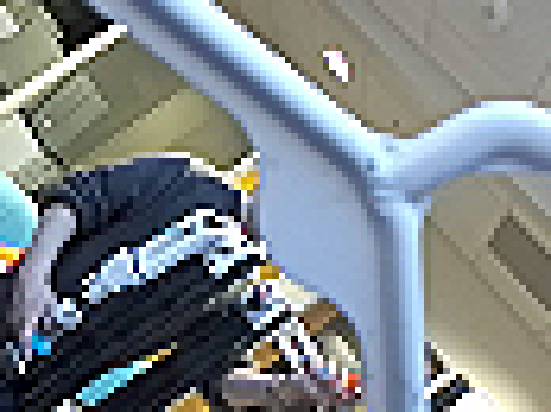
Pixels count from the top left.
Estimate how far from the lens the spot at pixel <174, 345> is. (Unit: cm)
Roughly 119.5 cm

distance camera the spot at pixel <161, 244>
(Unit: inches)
Roughly 38.9 in

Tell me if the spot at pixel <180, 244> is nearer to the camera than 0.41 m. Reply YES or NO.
NO

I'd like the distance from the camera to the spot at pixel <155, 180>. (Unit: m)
Roughly 1.093 m

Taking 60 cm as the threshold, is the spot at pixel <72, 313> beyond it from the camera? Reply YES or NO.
YES

